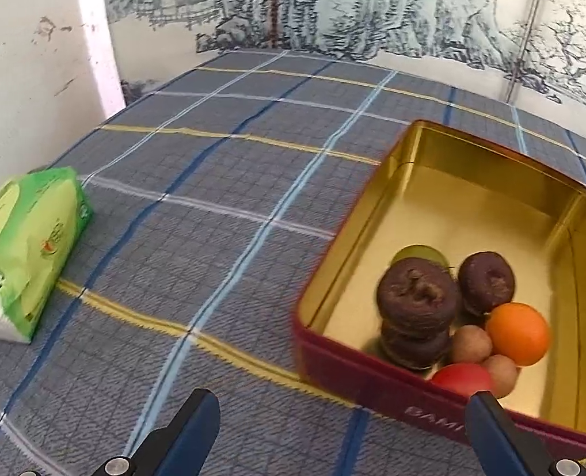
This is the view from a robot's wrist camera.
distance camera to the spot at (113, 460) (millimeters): 65
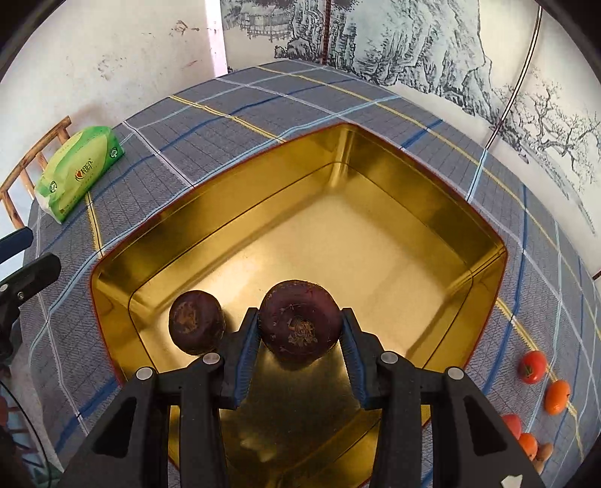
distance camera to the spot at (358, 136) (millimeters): 179
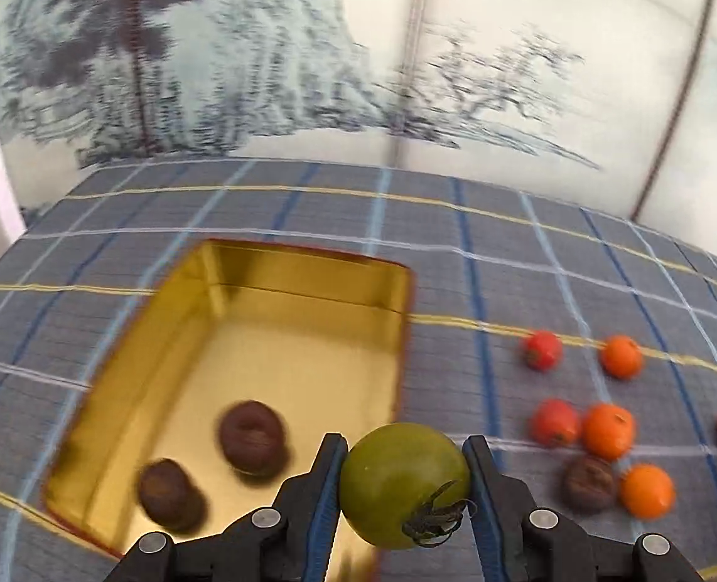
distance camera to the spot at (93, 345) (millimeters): 270
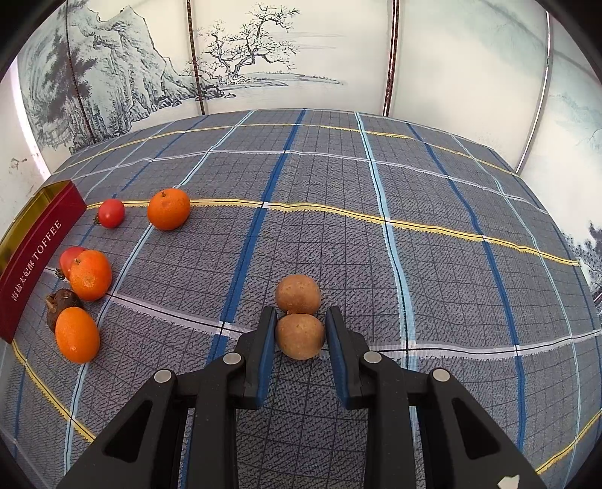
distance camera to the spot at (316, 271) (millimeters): 149
